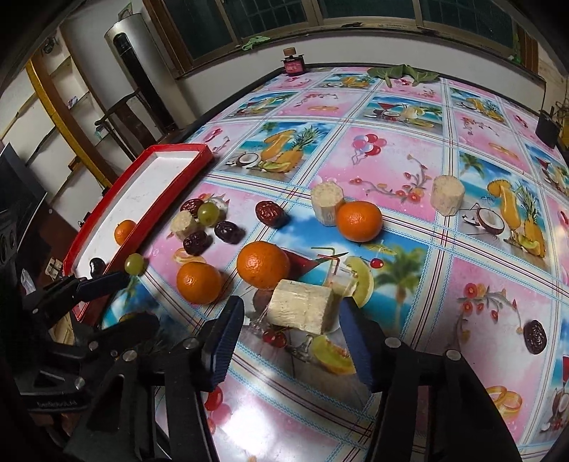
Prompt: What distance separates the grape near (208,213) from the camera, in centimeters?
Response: Approximately 20.5 cm.

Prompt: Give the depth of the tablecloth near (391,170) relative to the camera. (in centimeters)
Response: Its depth is about 19.5 cm.

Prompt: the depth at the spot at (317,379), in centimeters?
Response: Looks like 11.7 cm.

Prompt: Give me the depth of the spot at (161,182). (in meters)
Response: 0.299 m, roughly.

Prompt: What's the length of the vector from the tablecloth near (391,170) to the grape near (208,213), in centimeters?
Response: About 18.8 cm.

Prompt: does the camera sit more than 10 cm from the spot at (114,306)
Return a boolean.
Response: True

